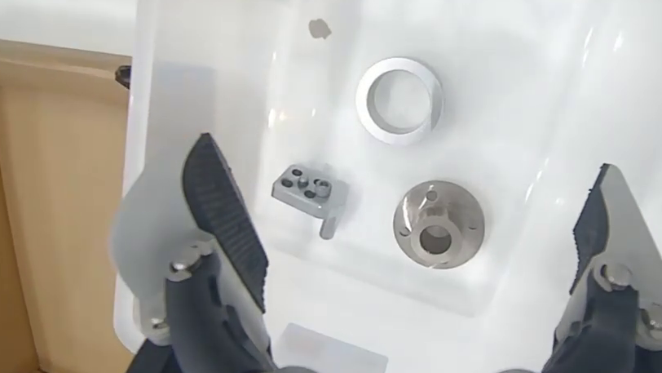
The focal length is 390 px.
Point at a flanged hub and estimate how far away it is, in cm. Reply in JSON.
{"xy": [438, 225], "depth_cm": 22.7}
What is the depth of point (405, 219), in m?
0.241
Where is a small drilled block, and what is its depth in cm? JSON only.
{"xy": [310, 193], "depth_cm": 23.6}
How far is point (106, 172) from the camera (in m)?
0.284
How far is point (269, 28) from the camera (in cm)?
22.0
